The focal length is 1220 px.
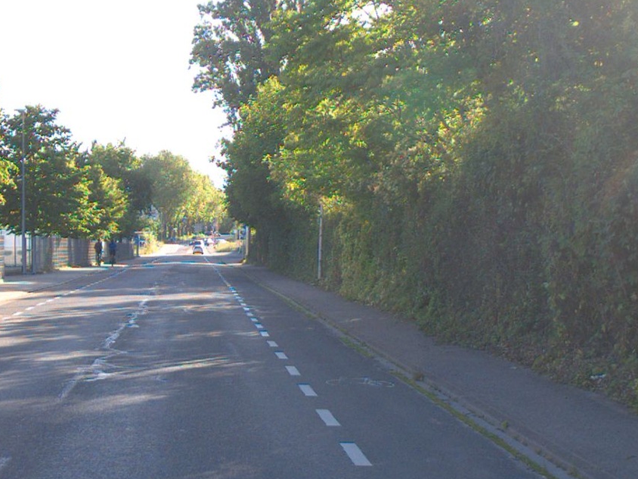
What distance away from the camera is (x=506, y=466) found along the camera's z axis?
858 cm

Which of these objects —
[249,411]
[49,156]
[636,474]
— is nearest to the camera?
[636,474]

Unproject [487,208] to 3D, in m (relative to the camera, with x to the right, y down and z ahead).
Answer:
(2.63, -0.46, 19.46)

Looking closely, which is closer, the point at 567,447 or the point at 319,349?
the point at 567,447

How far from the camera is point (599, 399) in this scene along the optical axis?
11610 mm

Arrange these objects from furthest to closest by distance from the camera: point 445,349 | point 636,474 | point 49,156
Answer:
point 49,156, point 445,349, point 636,474

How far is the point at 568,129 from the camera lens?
51.8 ft

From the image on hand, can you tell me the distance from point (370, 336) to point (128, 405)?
874cm

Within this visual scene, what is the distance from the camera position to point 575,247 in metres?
14.6

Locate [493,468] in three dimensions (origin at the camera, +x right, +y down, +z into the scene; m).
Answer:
(1.19, 1.50, 8.48)

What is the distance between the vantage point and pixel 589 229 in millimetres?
14557

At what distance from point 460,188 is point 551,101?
5358 millimetres

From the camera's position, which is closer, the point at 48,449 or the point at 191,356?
the point at 48,449

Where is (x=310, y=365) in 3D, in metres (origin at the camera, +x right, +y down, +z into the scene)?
(-0.11, 1.45, 14.77)

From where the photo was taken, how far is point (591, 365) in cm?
1310

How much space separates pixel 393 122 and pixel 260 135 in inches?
1259

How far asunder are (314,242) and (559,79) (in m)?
31.2

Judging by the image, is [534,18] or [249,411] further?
[534,18]

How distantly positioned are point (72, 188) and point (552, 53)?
4905 cm

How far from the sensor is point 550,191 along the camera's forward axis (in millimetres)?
16350

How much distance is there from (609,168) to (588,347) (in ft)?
6.79

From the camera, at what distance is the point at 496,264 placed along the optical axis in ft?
62.0

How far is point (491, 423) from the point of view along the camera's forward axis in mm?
10668
